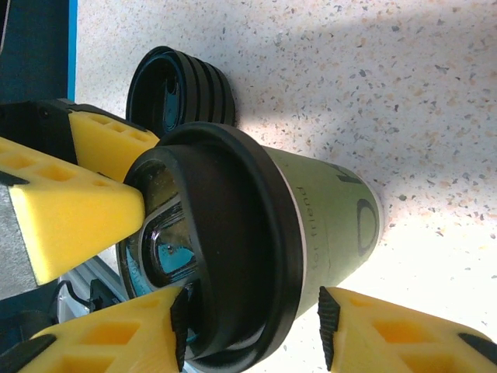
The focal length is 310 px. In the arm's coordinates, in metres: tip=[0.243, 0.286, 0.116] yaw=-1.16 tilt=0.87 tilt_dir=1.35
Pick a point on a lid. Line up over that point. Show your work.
Lid: at (233, 256)
Spot straight below the gripper: (254, 302)
Error right in the image ≈ 0.003 m
Error up in the image ≈ 0.016 m
Image right, in the arm's axes = (cos(yaw), sin(yaw)) = (cos(-1.16), sin(-1.16)) = (0.399, -0.917)
Image up, in the arm's axes = (-sin(yaw), cos(yaw)) = (0.917, 0.399)
Move = error right × image right + error up × image up = 0.003 × (0.399, -0.917) + 0.016 × (0.917, 0.399) = (0.016, 0.004) m
New position = tip + move = (0.243, 0.286) + (0.016, 0.004) = (0.259, 0.290) m
Distance to move = √(0.016² + 0.004²) = 0.016 m
Lined up before the move (within 0.02 m)? 0.016 < 0.02, so yes
